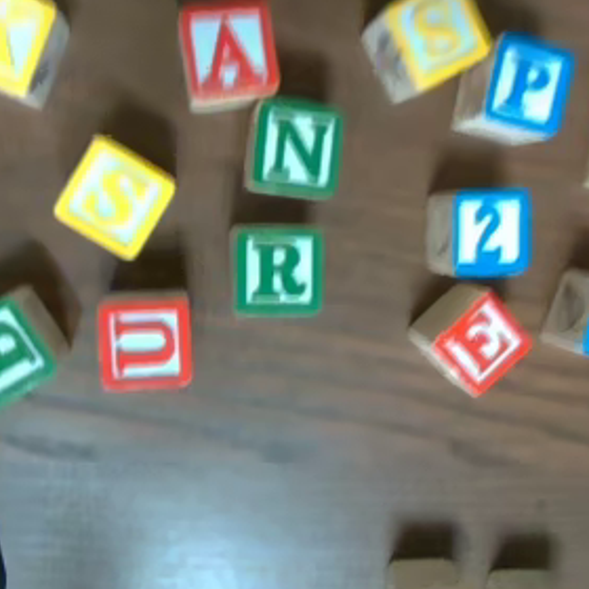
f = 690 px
Wiping the photo from its left edge toward its right edge, which gets reached sooner, the wooden block near <3, 348> or the cube near <114, 198>?
the wooden block
If a horizontal line sweeps up the photo from its bottom edge, which would it touch first, the wooden block near <3, 348> or the cube near <114, 198>?
the wooden block
If I'm looking into the lens and want the wooden block near <3, 348> moved next to the cube near <114, 198>, do I move it to my right or left?
left
